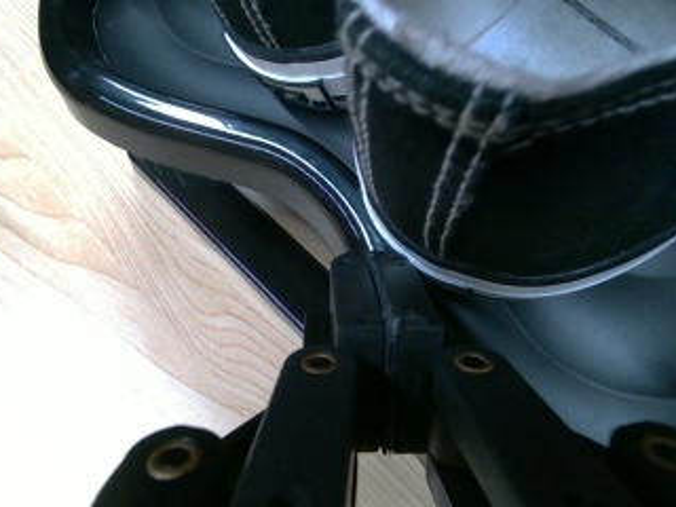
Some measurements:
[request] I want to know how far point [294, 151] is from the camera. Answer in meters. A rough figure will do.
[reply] 0.13 m
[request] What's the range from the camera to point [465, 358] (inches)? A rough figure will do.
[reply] 3 in
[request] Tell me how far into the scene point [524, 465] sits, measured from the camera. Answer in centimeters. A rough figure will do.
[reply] 5 cm
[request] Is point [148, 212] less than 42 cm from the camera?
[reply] yep
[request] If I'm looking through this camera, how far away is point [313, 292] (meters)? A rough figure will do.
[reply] 0.22 m
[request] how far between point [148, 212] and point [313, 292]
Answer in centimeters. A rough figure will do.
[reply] 10 cm
